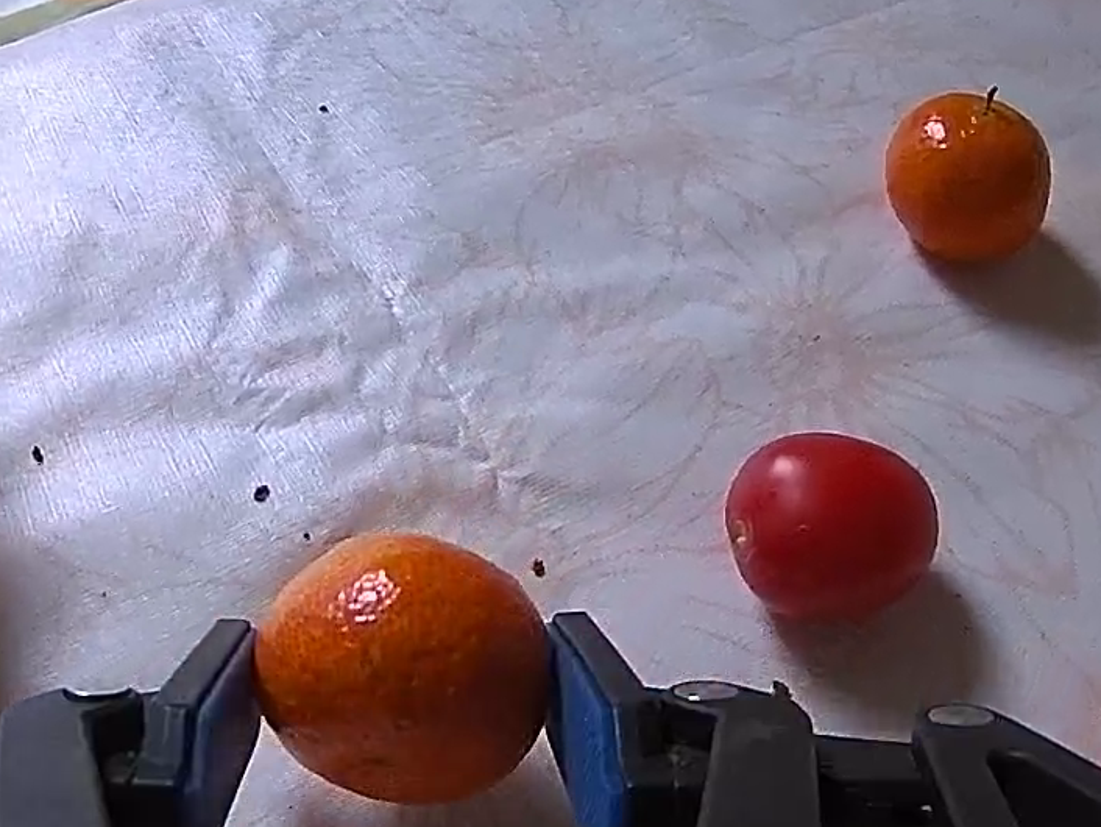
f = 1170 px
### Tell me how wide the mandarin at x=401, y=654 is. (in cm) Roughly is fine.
4 centimeters

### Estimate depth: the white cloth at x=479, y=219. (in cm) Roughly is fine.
25 centimeters

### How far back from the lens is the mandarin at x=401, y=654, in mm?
130 millimeters

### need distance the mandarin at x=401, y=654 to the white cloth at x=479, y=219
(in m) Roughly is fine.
0.13 meters

